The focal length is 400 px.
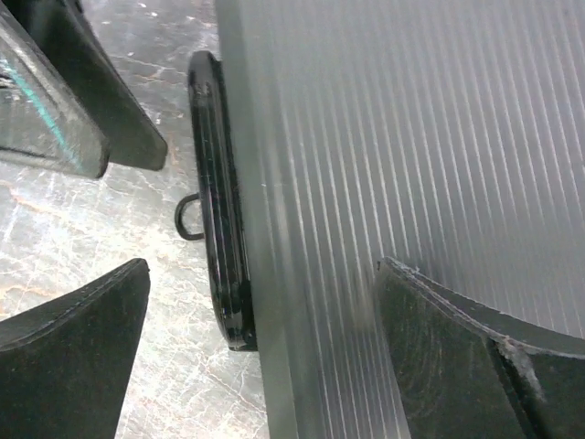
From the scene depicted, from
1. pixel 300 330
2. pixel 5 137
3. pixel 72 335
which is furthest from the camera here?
pixel 300 330

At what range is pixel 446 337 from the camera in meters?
0.094

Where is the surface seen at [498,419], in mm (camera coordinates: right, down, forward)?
(37, 36, 74)

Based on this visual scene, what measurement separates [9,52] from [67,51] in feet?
0.190

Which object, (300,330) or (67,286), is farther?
(67,286)

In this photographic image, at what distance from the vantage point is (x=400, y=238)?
0.159m

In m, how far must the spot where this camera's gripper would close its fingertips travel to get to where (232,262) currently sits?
0.017

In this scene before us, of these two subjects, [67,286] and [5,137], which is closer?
[5,137]

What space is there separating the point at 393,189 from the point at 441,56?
0.197 feet

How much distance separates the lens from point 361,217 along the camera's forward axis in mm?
159

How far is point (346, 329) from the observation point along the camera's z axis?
15.3 centimetres

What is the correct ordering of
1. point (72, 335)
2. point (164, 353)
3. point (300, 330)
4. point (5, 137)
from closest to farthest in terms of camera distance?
1. point (72, 335)
2. point (5, 137)
3. point (300, 330)
4. point (164, 353)

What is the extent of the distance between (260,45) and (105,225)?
0.161 meters

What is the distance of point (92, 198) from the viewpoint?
0.838 feet

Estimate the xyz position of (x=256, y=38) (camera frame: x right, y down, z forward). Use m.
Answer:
(-0.015, -0.076, 0.165)

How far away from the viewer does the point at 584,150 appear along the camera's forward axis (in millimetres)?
164

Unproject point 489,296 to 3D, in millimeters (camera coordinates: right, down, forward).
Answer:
(76, 30, 157)

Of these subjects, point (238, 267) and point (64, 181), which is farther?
point (64, 181)

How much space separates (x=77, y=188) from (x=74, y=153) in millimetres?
156

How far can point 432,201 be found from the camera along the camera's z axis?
16.1 centimetres

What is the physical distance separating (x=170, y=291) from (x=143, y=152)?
4.23 inches

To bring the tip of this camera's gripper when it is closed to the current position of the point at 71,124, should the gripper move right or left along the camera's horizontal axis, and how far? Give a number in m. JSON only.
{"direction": "left", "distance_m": 0.056}

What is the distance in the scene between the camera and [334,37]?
16.7 cm

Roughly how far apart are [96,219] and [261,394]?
0.156 meters

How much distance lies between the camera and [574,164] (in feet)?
0.536

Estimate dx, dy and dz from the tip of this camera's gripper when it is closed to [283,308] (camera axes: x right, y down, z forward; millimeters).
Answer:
(9, 17, 4)

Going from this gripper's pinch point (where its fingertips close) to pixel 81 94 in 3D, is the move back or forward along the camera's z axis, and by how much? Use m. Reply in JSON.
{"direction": "forward", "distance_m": 0.021}
